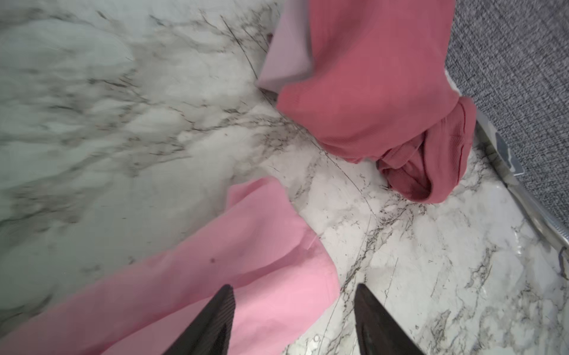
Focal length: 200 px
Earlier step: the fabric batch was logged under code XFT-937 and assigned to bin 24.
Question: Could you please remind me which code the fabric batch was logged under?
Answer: Code XFT-937

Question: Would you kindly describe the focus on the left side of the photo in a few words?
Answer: Blurry and out of focus

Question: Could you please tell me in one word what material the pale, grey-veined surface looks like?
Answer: Marble

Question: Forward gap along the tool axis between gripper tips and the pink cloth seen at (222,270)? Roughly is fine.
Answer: 4 centimetres

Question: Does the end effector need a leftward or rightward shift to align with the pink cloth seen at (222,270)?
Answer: left

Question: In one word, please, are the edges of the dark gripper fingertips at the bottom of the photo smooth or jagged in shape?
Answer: Jagged

